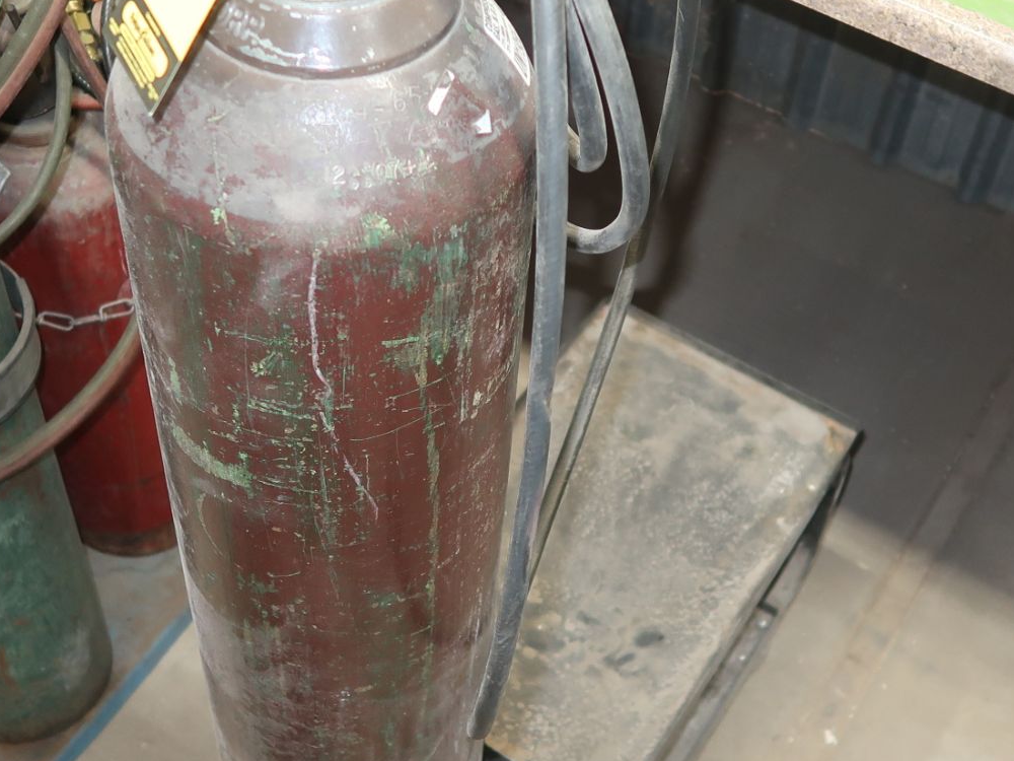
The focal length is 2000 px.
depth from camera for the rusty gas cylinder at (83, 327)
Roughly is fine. 7 feet
